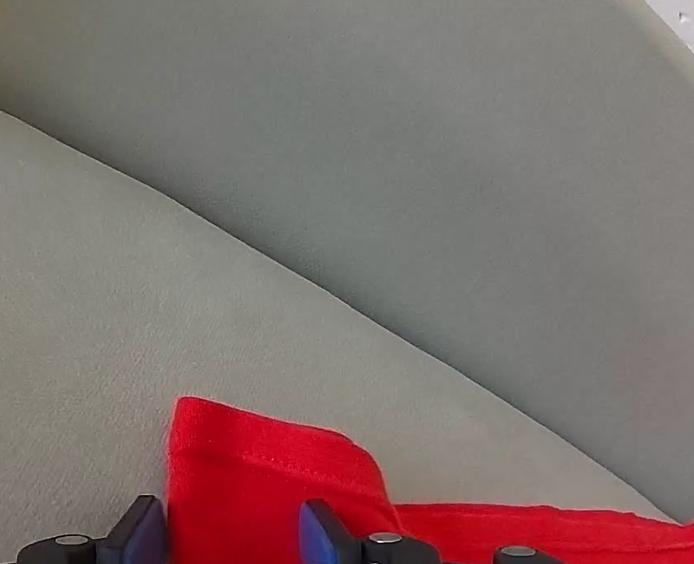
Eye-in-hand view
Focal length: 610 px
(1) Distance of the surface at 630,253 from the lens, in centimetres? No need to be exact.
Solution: 35 centimetres
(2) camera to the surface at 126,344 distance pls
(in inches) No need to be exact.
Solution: 7 inches
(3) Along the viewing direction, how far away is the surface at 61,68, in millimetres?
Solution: 277 millimetres
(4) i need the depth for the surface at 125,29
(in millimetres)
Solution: 280 millimetres
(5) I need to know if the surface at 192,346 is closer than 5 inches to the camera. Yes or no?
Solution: no
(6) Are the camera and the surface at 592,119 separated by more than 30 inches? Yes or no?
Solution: no
